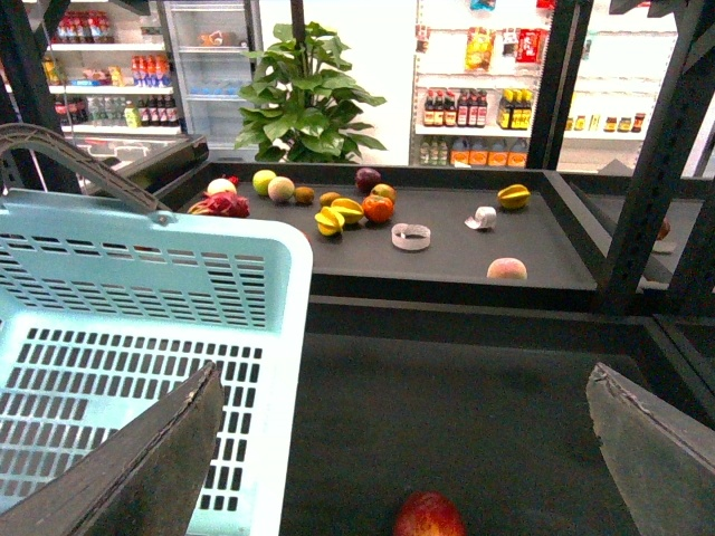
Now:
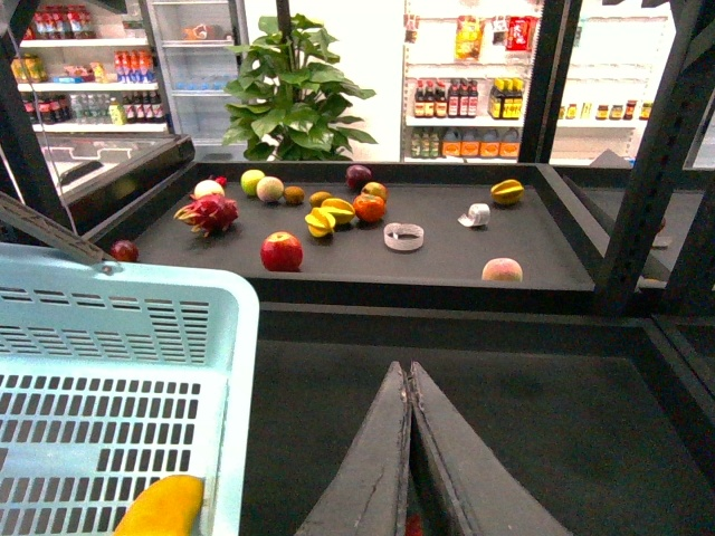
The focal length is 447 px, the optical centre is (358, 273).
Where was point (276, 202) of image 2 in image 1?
[286, 202]
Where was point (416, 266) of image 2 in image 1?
[423, 264]
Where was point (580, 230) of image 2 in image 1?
[584, 233]
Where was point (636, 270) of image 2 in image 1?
[637, 269]
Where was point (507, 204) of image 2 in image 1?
[514, 208]
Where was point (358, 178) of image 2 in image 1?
[367, 180]
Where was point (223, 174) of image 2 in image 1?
[236, 174]
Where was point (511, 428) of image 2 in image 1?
[512, 417]
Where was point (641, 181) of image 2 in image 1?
[643, 181]
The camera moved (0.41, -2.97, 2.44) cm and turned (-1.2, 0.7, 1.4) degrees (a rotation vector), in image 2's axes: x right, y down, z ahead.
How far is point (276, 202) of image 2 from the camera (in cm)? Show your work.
Match in image 1: (286, 202)
Lens distortion: small
With the camera's turn undone = (286, 202) rotated by (1.2, -0.7, -1.4) degrees = (278, 194)
Shift in y = 194 - 202 = -8 px, too small to triangulate
Depth ≈ 139.2 cm
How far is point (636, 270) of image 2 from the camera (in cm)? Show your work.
Match in image 1: (637, 269)
Lens distortion: small
With the camera's turn undone = (637, 269) rotated by (1.2, -0.7, -1.4) degrees = (629, 253)
Shift in y = 253 - 270 = -17 px
Pixels from centre = 253 - 273 = -20 px
Depth = (focal length × move down - pixels from centre × move ahead) / shift = (447 × (-2.97) - (-20) × 2.44) / (-17) = (-1327.59 - (-48.8)) / (-17) = -1278.79 / (-17) = 75.2 cm
